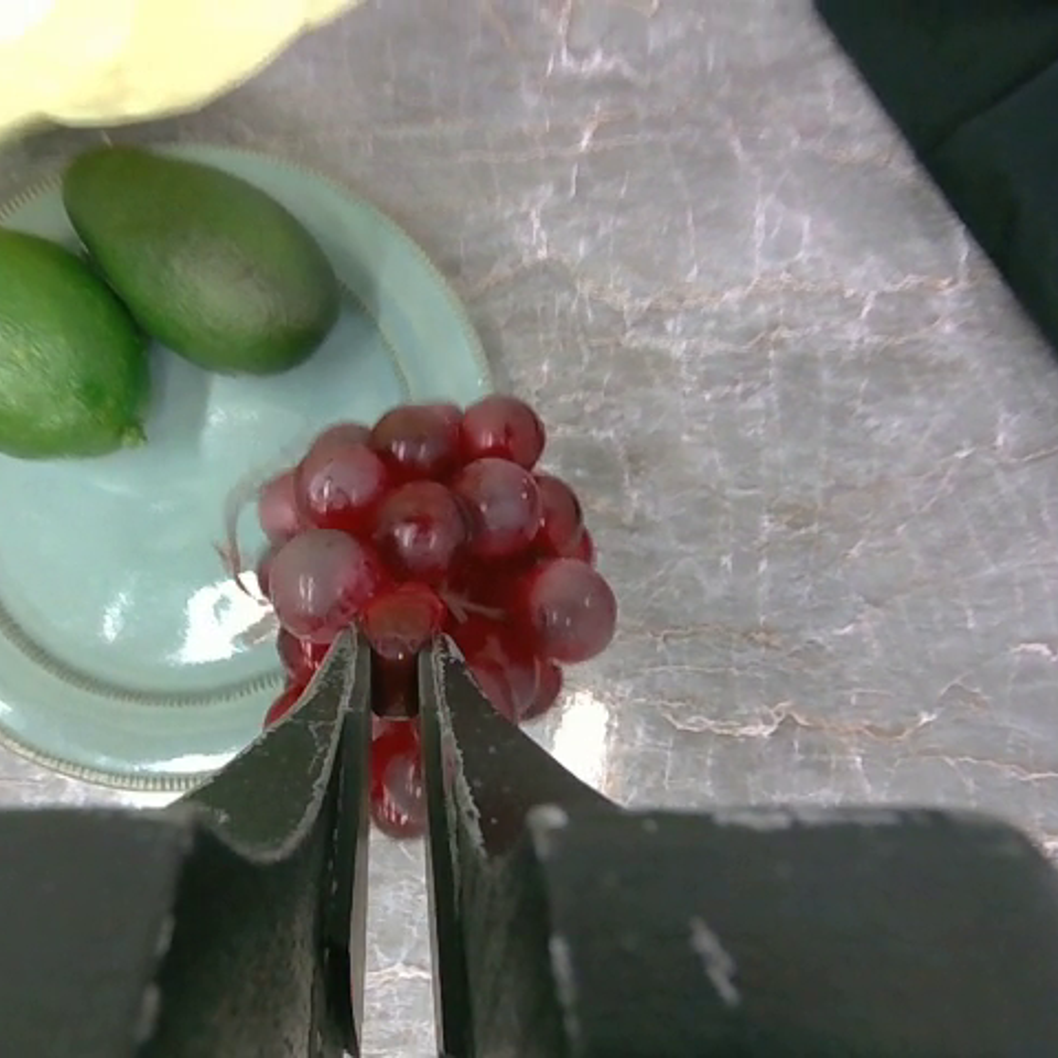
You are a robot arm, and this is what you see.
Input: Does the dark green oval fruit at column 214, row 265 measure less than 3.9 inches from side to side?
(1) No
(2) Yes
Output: 2
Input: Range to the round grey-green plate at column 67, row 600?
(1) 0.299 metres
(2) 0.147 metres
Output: 1
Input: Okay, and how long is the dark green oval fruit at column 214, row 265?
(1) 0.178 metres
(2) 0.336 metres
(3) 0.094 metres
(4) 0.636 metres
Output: 3
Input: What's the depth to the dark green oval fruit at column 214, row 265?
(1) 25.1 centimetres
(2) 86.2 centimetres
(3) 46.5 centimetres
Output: 1
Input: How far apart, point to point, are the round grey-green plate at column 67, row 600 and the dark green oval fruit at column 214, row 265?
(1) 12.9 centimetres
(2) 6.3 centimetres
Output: 1
